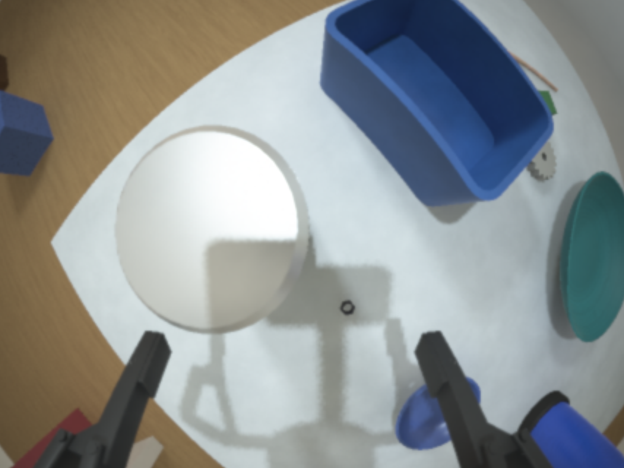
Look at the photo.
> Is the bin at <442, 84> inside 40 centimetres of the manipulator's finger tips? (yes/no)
yes
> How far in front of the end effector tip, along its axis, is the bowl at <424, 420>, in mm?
24 millimetres forward.
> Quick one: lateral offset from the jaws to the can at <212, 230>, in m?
It's 0.025 metres to the left.
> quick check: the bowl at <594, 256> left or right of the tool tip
Right, that's it.
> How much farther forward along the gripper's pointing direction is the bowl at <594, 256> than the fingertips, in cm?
Around 8.0 centimetres to go.
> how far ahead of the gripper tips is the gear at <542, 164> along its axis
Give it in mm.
110 millimetres ahead.
